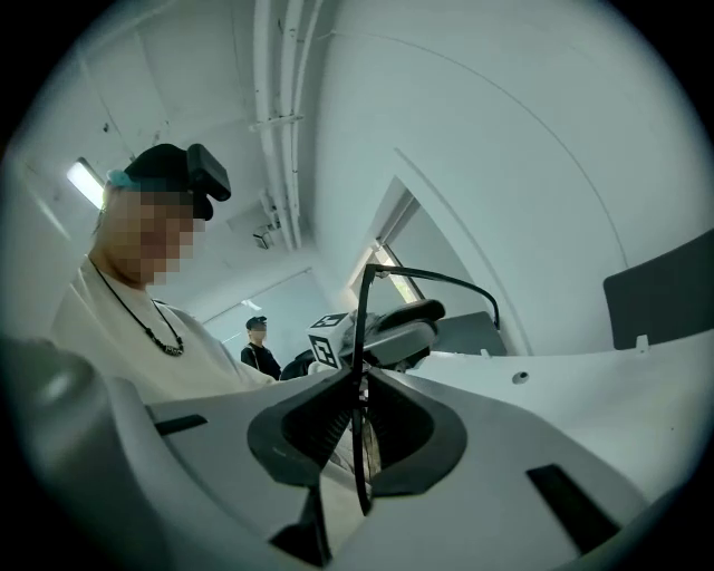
[request] Where along the depth axis is the point at (x=309, y=289), counting from the camera?
[reply] 254 cm
[request] If I'm looking through this camera, how far away is the point at (x=250, y=247)?
[reply] 241 cm
[request] How far away from the viewer does the point at (x=282, y=334) sit?
[reply] 226 cm
